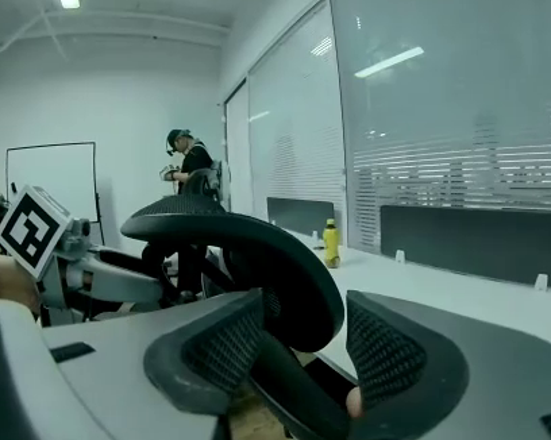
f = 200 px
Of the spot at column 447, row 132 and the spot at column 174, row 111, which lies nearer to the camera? the spot at column 447, row 132
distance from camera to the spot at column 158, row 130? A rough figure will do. 2523 millimeters
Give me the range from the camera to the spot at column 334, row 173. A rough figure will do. 1106 millimeters
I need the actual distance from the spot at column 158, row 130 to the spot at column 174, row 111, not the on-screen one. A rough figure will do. 357 millimeters
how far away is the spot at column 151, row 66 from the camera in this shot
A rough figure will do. 2278 millimeters
